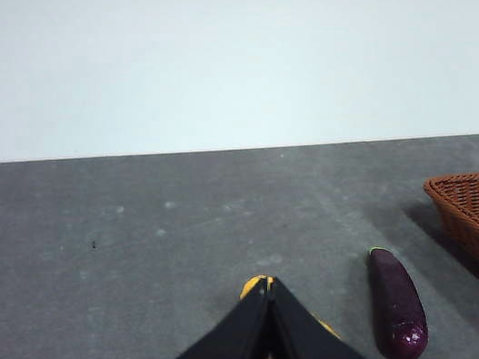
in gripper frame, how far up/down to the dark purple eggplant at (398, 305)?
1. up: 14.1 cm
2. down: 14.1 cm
2. down: 14.1 cm
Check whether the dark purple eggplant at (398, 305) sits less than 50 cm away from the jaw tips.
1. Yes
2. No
1. Yes
